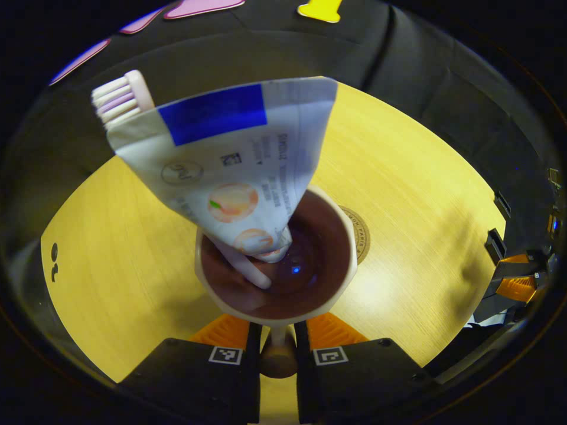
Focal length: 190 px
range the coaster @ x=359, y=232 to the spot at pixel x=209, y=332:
21.0 cm
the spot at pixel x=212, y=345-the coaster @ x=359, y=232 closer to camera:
the spot at pixel x=212, y=345
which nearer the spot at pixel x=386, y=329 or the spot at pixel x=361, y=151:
the spot at pixel x=386, y=329
